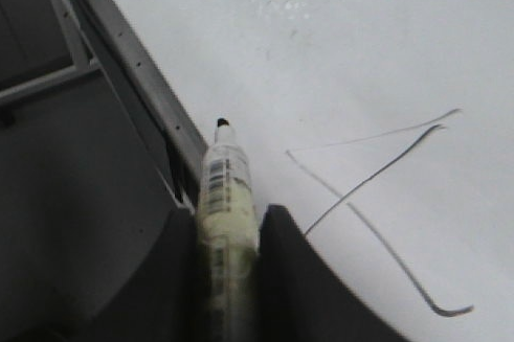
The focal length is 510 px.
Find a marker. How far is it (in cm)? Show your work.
Position in the image: (227, 231)
Endpoints: (199, 245), (256, 243)
Apparent size = sqrt((256 - 199)**2 + (245 - 243)**2) = 57 px
Physical size ~ 1.2 cm
Depth = focal length * physical size / apparent size = 510 * 1.2 / 57 = 10.7 cm
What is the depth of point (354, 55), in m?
0.282
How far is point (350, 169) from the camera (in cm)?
27.5
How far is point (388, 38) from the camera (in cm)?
27.1
